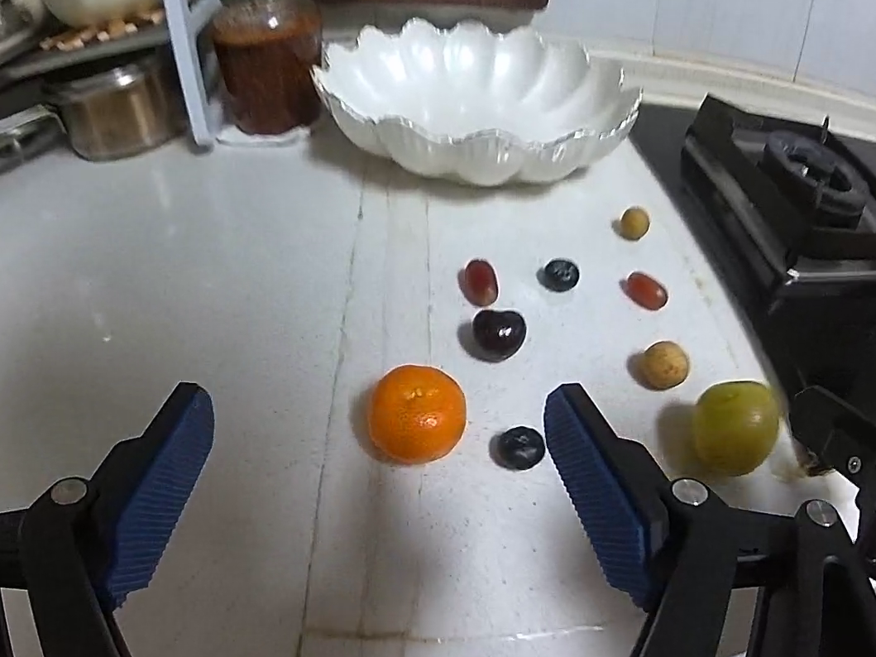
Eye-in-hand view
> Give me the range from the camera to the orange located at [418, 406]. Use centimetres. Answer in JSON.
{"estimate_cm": 20.8}
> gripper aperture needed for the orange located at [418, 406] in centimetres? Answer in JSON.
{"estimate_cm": 4.2}
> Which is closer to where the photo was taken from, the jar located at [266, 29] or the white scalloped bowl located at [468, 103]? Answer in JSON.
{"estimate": "jar"}
